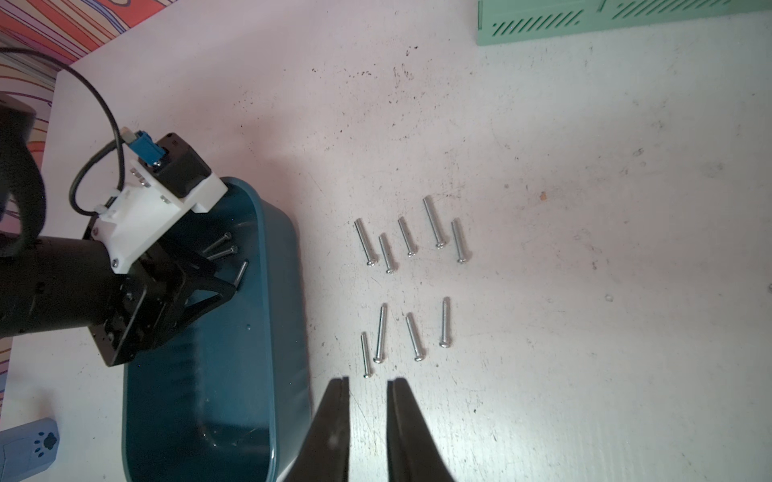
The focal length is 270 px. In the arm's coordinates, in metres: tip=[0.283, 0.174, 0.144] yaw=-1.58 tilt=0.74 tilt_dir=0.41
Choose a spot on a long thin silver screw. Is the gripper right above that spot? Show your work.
Long thin silver screw: at (411, 323)
Going straight down, the gripper lands at: (434, 342)
Offset right in the picture ≈ -0.017 m
Offset up in the picture ≈ 0.013 m
Picture right, in the arm's axes = (cos(yaw), sin(yaw)) = (cos(-1.58), sin(-1.58)) = (-0.009, -1.000)
Picture up, in the arm's axes = (-sin(yaw), cos(yaw)) = (1.000, -0.009)
Move = offset right × picture right + offset up × picture up = -0.017 × (-0.009, -1.000) + 0.013 × (1.000, -0.009) = (0.013, 0.017) m
New position = tip + move = (0.283, 0.174) + (0.013, 0.017) = (0.296, 0.191) m
Distance to move = √(0.013² + 0.017²) = 0.021 m
Lined up (within 0.02 m)? 0.021 ≥ 0.02, so no
